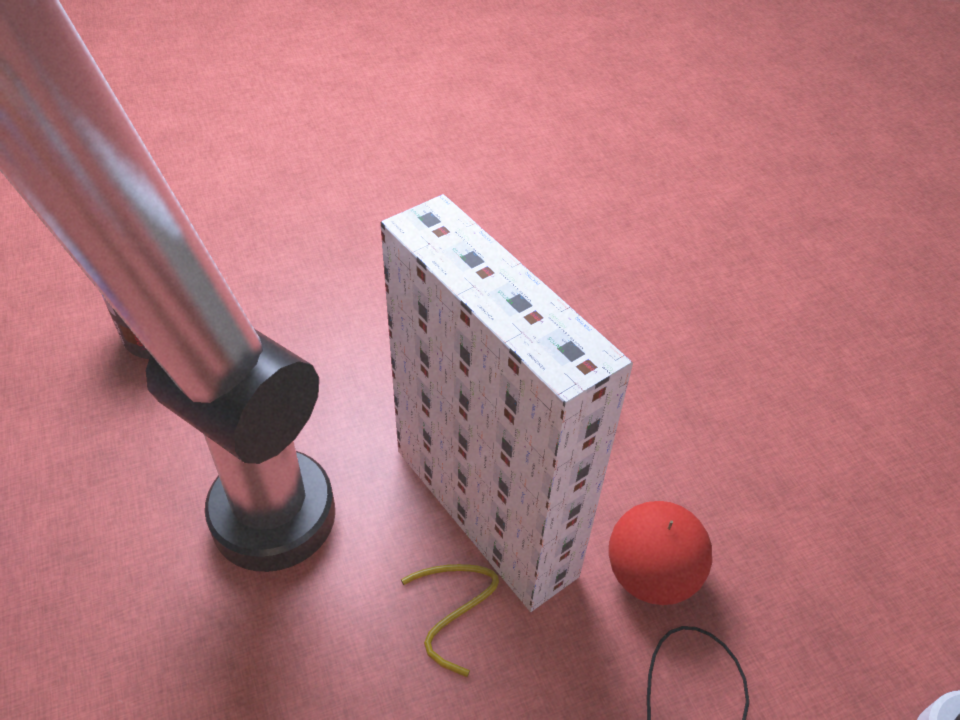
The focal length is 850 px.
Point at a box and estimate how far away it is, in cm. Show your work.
Location: (498, 396)
Opposite edges: (382, 245), (596, 505)
Size in pixels = sqrt((596 - 382)^2 + (505 - 245)^2) = 337 px
Actual size: about 24.7 cm
Depth = focal length * actual size / size in pixels = 850 * 24.7 / 337 = 62.3 cm
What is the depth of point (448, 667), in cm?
67.1
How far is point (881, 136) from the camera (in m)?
1.18
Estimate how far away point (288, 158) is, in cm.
110.9
